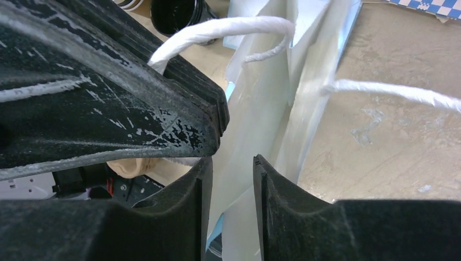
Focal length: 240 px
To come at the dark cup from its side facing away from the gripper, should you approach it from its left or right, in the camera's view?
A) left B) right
A
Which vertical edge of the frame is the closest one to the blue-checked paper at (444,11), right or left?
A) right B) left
A
